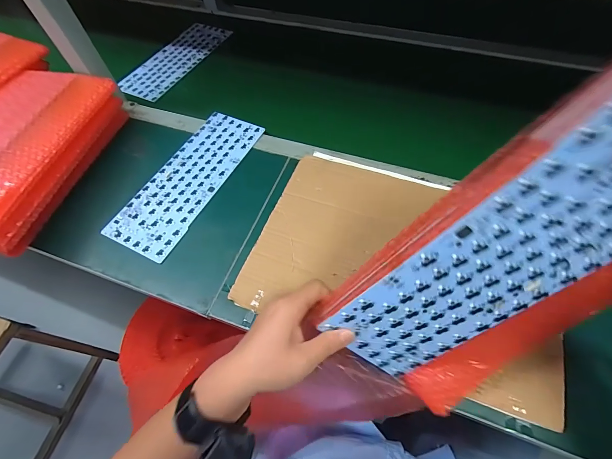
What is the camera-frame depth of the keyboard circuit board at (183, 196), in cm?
53.4
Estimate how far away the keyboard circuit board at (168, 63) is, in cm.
74.5
